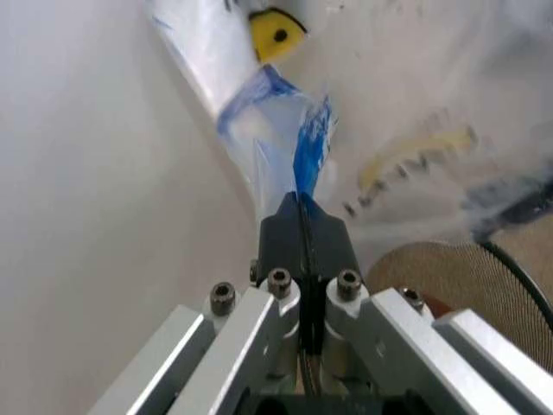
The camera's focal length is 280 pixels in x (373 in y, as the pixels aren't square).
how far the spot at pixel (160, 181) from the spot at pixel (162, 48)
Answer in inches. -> 4.8 inches
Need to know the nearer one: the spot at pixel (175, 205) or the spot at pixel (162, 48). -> The spot at pixel (162, 48)
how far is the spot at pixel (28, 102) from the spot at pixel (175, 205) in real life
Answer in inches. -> 6.8 inches
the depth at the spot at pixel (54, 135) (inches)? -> 11.3 inches
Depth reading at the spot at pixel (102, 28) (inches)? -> 11.1 inches
